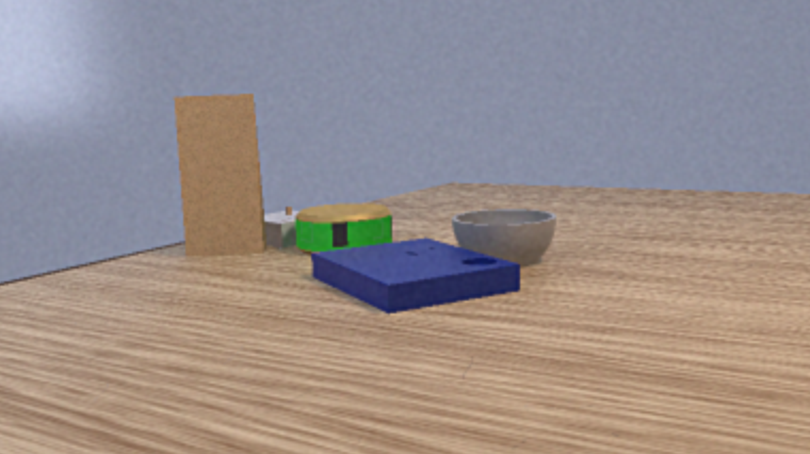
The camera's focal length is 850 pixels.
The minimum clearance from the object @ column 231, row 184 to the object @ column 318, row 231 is 29 mm.
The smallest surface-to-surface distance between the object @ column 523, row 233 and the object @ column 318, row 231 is 73 mm.
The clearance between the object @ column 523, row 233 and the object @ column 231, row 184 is 176 mm.
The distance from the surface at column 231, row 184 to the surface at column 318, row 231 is 90 mm.
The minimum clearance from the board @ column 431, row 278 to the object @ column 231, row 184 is 118 mm.
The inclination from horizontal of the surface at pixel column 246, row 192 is 90 degrees.
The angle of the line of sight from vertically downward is 81 degrees.
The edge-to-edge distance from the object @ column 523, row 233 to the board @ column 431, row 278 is 8 mm.
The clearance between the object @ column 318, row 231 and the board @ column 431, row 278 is 52 mm.
